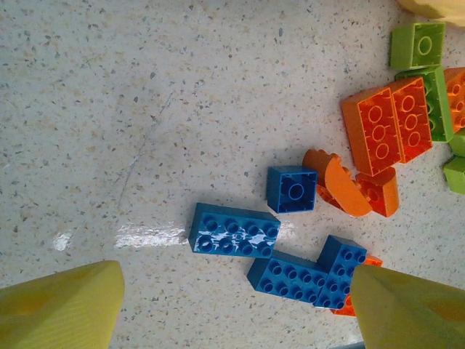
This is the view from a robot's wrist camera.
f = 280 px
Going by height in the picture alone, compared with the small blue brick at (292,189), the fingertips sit lower.
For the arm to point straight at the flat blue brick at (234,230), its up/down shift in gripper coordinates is 2 inches down.
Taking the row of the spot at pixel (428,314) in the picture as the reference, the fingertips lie above it.
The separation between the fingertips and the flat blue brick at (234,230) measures 4 inches.
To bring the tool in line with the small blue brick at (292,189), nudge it right.
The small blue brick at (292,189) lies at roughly 9 inches from the camera.
